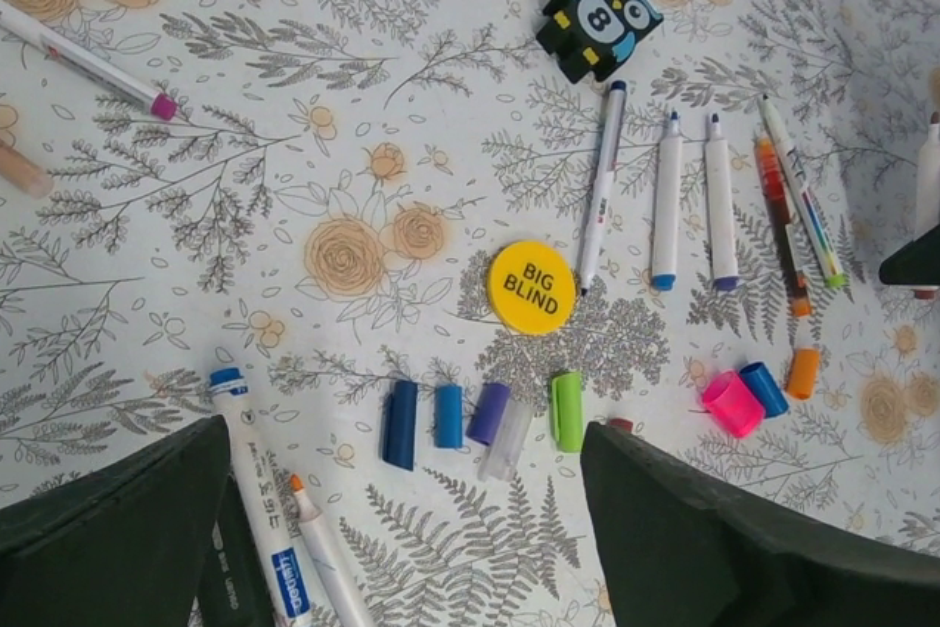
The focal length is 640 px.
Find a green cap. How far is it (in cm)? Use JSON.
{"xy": [567, 384], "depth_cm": 32.6}
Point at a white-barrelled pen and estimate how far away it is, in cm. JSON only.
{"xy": [719, 146], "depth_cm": 38.2}
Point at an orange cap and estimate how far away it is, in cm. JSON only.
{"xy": [806, 362], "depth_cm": 38.5}
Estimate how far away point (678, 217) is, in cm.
36.1
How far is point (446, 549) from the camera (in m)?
0.304
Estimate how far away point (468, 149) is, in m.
0.336
